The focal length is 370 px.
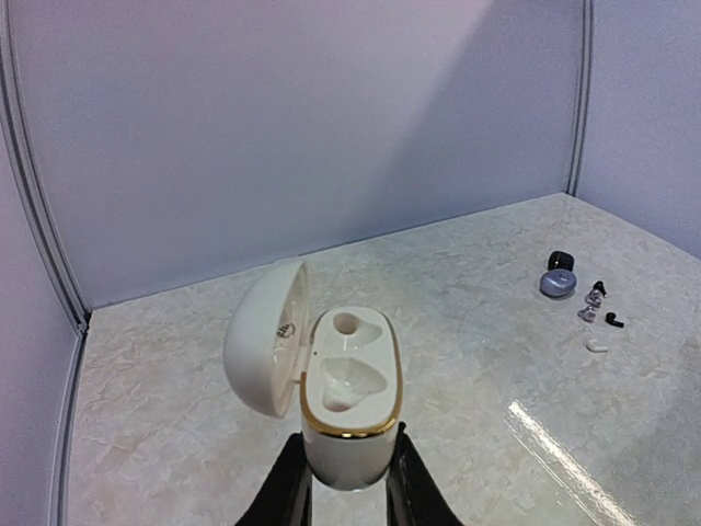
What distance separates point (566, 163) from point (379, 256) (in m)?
0.655

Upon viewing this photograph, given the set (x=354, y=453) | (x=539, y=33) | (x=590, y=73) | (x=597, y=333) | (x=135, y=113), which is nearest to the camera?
(x=354, y=453)

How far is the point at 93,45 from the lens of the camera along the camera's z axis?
0.378 metres

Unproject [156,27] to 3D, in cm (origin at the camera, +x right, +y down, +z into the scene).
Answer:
(-26.8, -32.1, 40.7)

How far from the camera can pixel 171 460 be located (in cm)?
29.8

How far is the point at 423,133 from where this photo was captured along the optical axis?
0.659 meters

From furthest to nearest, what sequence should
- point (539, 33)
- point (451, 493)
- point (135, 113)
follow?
point (539, 33)
point (135, 113)
point (451, 493)

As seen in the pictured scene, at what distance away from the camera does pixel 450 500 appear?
0.262m

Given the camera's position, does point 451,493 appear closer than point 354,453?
No

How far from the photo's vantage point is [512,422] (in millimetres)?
324

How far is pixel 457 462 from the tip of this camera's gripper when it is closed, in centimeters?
26.1

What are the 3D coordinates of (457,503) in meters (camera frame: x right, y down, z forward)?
(0.092, 0.207, 0.259)

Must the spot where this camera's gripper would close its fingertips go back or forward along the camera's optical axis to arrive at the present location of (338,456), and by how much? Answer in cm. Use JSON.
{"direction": "back", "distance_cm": 2.1}

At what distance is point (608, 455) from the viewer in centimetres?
26.7

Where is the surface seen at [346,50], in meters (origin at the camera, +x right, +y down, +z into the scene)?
(-0.002, -0.331, 0.536)

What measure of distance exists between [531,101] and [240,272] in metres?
0.724

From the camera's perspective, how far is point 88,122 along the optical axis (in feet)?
1.386

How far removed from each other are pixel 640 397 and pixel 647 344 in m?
0.106

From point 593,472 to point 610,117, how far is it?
86.6 cm

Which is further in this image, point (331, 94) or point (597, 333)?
point (331, 94)

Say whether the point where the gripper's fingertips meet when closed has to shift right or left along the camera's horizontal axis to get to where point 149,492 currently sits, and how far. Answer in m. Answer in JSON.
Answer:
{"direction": "left", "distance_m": 0.183}

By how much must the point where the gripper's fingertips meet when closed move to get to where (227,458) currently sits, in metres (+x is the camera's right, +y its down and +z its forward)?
(-0.114, 0.137, 0.213)

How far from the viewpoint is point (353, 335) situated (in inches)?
4.11

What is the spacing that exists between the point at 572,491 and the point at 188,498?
34.3cm

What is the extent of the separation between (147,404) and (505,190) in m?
0.817

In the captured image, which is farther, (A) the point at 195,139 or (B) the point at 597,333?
(A) the point at 195,139

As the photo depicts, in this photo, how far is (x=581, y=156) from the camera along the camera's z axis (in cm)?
86.9
